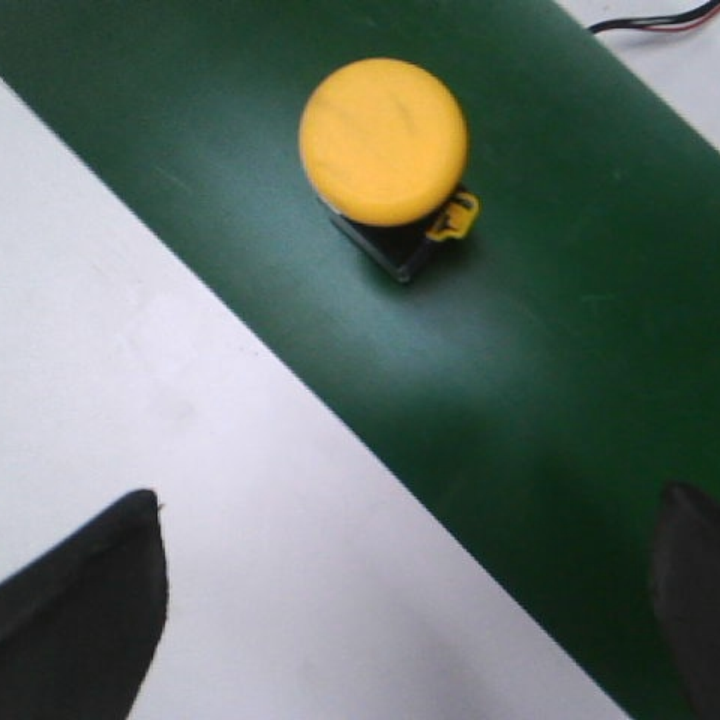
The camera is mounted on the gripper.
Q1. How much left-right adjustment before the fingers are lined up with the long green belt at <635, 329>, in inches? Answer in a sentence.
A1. The arm's lateral step to align the jaws with the long green belt at <635, 329> is 2.6 in right.

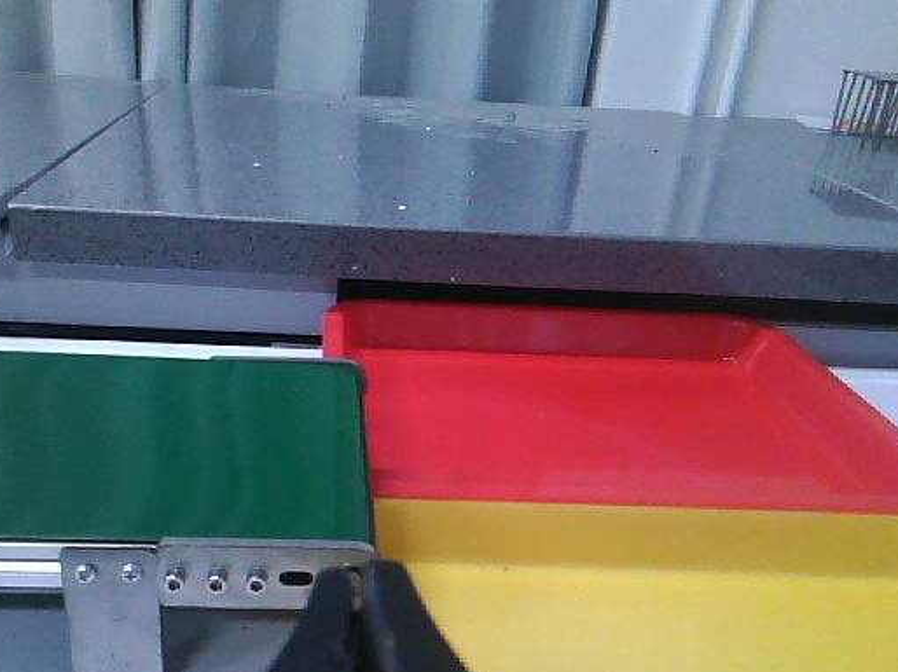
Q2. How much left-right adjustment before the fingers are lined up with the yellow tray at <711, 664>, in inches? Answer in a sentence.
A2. The arm's lateral step to align the jaws with the yellow tray at <711, 664> is 5.5 in right.

